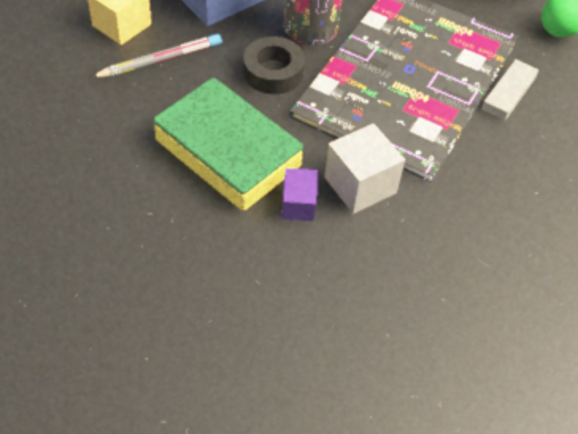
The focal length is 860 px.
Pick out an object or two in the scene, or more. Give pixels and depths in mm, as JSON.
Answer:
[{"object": "pen", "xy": [159, 56], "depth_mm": 788}, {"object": "block", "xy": [364, 167], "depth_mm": 678}, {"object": "sponge", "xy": [227, 142], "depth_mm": 707}]

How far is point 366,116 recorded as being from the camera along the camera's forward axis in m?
0.757

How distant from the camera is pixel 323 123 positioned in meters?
0.749

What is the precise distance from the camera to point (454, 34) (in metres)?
0.825

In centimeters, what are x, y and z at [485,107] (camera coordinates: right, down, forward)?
(17.7, -9.9, 77.7)

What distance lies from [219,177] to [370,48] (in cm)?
21.7

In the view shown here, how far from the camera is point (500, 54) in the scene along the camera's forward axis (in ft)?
2.663

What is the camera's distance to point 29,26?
815 mm

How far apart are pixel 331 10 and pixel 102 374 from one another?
0.389 metres

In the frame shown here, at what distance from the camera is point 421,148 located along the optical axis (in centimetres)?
73.9

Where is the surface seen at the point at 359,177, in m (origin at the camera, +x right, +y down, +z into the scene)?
(0.055, -0.031, 0.673)

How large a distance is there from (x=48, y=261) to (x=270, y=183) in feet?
0.618

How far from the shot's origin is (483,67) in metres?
0.800

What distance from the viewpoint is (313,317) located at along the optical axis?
25.51 inches
